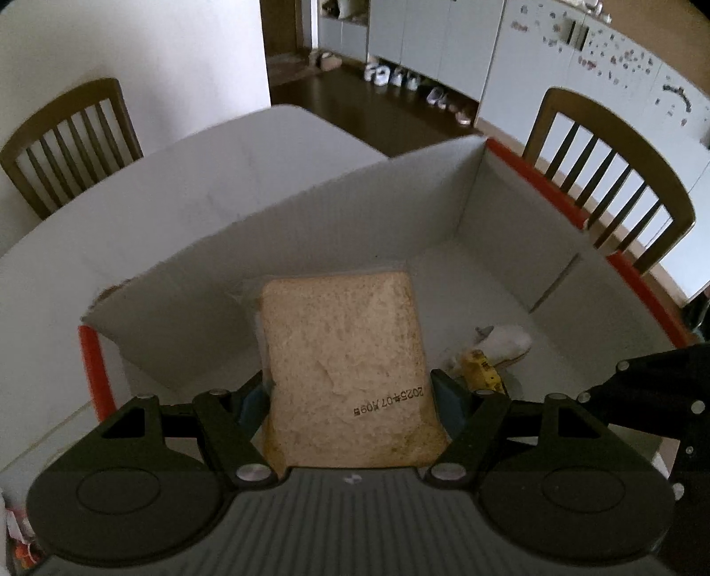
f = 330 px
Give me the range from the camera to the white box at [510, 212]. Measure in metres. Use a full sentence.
In camera coordinates, the white box at [510, 212] has a depth of 0.221 metres.

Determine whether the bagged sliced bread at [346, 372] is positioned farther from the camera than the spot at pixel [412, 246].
no

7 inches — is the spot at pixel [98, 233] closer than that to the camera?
no

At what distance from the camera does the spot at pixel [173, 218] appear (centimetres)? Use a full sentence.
The range from the camera to the spot at pixel [173, 218] is 29.6 centimetres.

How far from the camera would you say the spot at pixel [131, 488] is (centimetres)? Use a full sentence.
Looking through the camera, the spot at pixel [131, 488] is about 4.7 centimetres away.

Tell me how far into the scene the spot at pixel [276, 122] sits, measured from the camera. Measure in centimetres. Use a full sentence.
From the lens, the spot at pixel [276, 122] is about 38.8 centimetres away.

